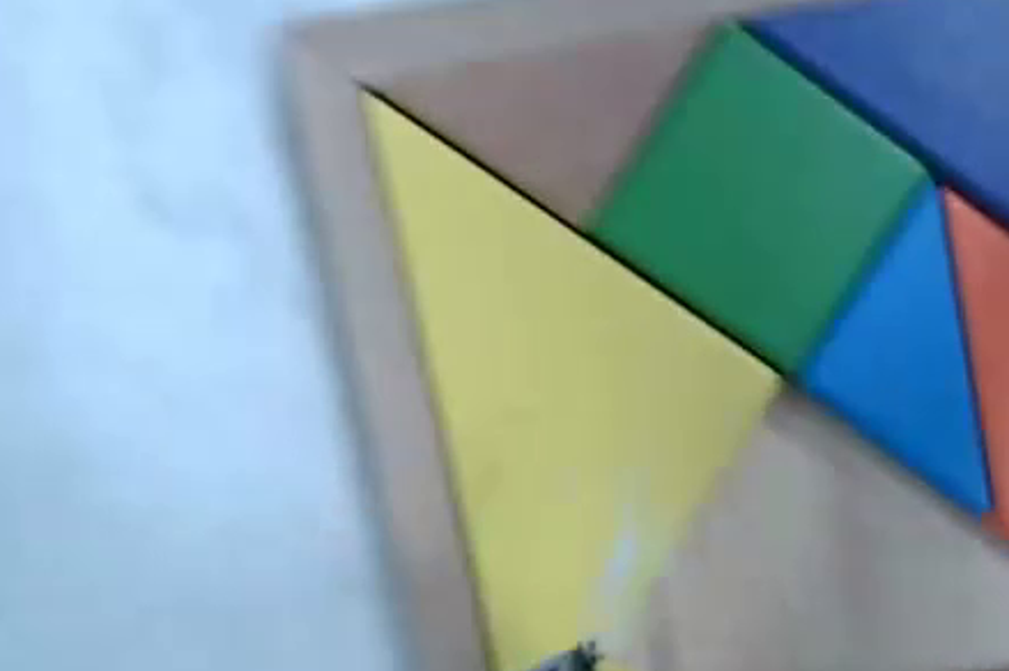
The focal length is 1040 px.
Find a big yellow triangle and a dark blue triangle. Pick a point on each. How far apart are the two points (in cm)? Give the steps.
Big yellow triangle: at (596, 410), depth ≈ 13.6 cm
Dark blue triangle: at (964, 67), depth ≈ 13.3 cm
Difference across the image ≈ 6.4 cm
Depth difference = 13.6 - 13.3 = 0.3 cm
Distance = sqrt(difference across the image^2 + depth difference^2) = sqrt(6.4^2 + 0.3^2) = 6.4 cm
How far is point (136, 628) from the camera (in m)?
0.146
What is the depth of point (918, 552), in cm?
14.5
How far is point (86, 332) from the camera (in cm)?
14.2
